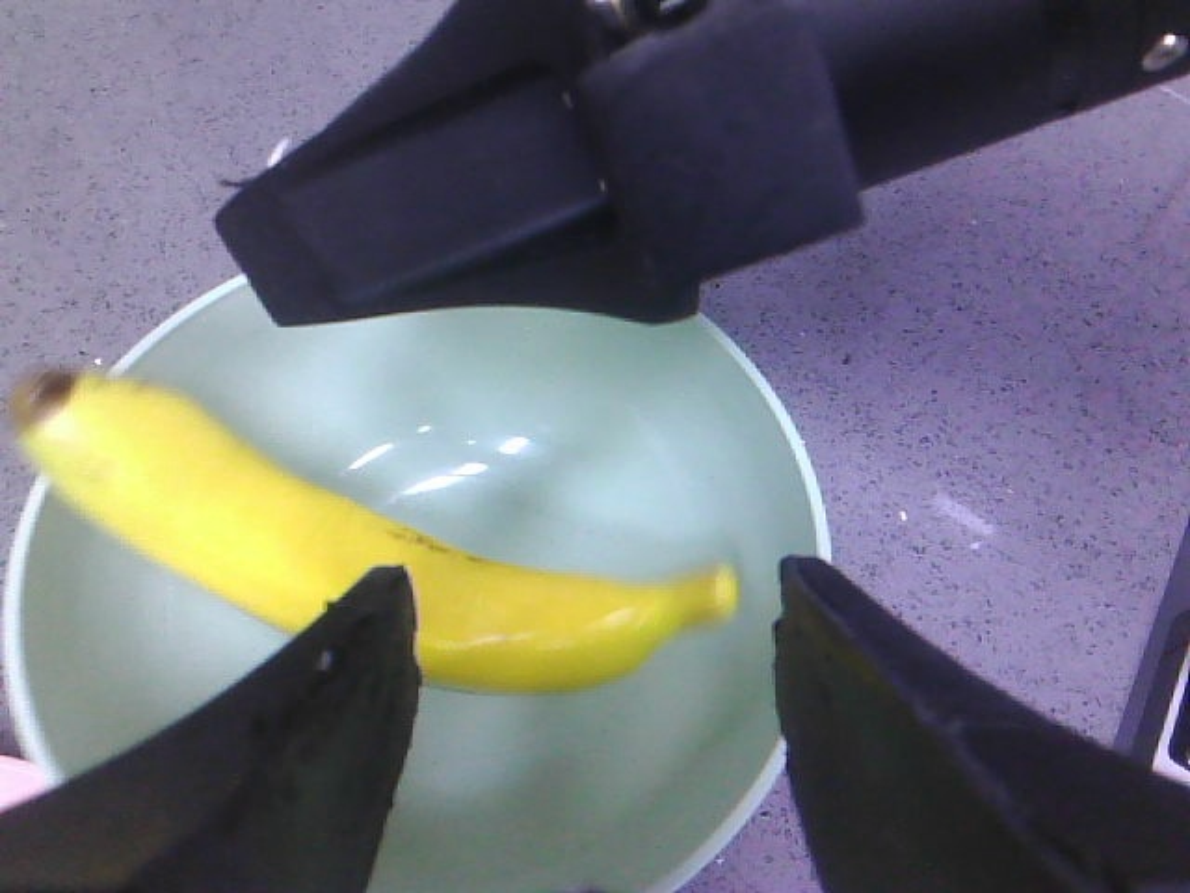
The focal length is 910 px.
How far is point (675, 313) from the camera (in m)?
0.157
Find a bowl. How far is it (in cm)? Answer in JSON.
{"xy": [560, 412], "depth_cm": 31.6}
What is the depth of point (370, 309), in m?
0.152
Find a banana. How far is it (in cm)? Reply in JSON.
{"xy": [281, 531], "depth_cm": 23.3}
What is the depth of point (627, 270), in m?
0.148
